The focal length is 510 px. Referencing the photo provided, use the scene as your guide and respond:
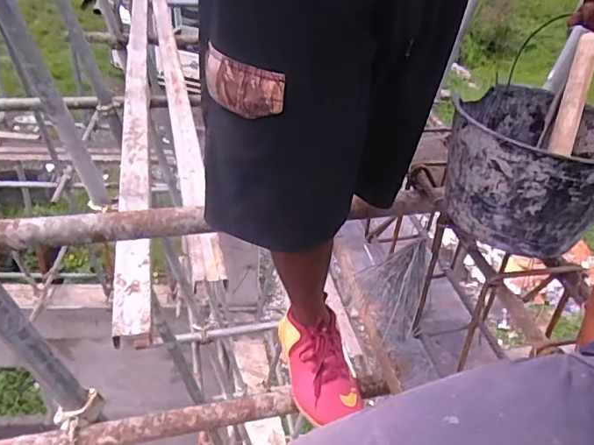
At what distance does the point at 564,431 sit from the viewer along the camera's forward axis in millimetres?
383

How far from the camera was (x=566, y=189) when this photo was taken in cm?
59.5

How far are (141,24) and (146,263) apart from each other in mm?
1302

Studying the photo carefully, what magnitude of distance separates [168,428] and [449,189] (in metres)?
0.640

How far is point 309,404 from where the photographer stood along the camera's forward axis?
0.876 metres

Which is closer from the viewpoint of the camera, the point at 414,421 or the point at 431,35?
the point at 414,421

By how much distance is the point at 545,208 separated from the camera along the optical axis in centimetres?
61.6

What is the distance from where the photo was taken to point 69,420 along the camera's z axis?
89.7 centimetres

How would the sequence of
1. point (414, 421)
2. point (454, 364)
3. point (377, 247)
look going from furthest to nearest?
point (377, 247) → point (454, 364) → point (414, 421)

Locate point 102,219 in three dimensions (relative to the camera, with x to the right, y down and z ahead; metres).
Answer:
(-0.294, -0.005, 0.788)

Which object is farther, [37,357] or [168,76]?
[168,76]

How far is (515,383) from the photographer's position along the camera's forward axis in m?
0.424

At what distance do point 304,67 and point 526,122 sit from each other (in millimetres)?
392

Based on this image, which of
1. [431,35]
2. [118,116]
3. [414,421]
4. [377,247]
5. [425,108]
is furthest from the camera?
[118,116]

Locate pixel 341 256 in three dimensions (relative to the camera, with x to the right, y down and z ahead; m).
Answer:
(0.108, 0.081, 1.230)

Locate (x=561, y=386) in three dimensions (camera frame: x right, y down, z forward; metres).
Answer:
(0.218, 0.136, 0.416)

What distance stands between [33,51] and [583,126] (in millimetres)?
1036

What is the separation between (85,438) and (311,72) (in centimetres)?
72.0

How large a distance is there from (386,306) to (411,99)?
55.2 centimetres

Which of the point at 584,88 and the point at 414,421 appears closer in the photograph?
the point at 414,421

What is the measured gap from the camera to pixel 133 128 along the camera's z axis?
1.524m

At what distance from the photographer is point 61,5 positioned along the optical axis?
1.520m

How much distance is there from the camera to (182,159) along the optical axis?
1.441 metres
